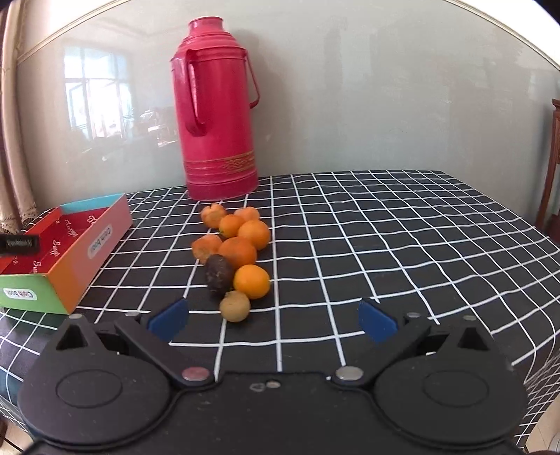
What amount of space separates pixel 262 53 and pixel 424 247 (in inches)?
19.57

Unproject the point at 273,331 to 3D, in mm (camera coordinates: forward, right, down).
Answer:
(200, 0, 75)

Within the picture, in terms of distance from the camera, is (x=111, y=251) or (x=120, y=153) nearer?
(x=111, y=251)

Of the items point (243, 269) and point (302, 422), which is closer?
point (302, 422)

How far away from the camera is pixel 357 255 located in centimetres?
28.5

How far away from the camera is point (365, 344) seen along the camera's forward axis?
0.177 meters

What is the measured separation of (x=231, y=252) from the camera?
0.253 m

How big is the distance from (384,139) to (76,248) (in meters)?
0.642

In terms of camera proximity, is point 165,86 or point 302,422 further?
point 165,86

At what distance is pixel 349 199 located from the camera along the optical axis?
1.406ft

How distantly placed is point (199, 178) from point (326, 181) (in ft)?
0.828

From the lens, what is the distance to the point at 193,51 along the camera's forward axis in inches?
12.84

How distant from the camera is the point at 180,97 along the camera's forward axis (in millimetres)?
377

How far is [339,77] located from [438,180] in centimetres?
32.7

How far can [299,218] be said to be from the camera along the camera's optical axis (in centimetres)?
37.8

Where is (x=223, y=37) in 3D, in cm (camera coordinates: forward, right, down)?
(34.8, -8.7, -34.9)

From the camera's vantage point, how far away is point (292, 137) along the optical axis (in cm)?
55.4

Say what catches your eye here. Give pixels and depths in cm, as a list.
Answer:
- tall red thermos [219,116]: 40.1 cm
- dark brown fruit [219,273]: 22.6 cm
- small yellowish fruit [235,305]: 20.4 cm
